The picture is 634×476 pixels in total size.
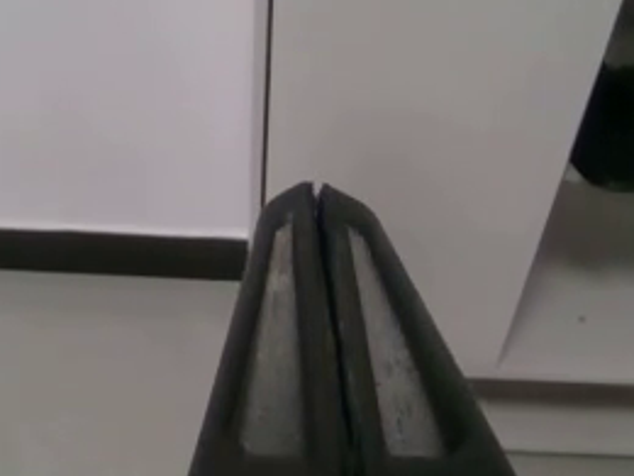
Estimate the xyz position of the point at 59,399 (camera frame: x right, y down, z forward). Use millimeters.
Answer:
(-325, 203, 973)

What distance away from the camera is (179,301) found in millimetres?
1105

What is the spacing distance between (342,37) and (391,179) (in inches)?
5.58

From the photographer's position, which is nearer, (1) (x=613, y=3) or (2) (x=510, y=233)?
(1) (x=613, y=3)

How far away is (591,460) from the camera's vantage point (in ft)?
3.251

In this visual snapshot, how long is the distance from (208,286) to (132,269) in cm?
11.2

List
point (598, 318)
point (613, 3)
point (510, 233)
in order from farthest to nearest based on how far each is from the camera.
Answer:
point (598, 318) → point (510, 233) → point (613, 3)

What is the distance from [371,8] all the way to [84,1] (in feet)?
1.394

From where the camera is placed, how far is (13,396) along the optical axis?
0.970 m

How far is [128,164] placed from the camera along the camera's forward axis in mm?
1017

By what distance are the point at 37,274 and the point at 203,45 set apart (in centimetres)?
43.1

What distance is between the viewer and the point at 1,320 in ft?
3.448

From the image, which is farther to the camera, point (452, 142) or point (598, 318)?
point (598, 318)

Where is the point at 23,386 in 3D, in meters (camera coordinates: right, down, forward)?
(-0.375, 0.190, 0.980)

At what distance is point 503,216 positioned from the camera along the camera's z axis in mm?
724

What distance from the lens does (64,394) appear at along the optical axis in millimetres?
980

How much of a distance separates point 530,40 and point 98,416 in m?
0.666

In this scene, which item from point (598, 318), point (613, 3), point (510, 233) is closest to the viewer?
point (613, 3)

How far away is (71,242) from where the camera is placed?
1.084m

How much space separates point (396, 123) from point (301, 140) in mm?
77

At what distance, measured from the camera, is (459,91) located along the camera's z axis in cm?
63.4

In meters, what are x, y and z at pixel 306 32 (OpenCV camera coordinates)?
(-0.010, -0.150, 0.587)
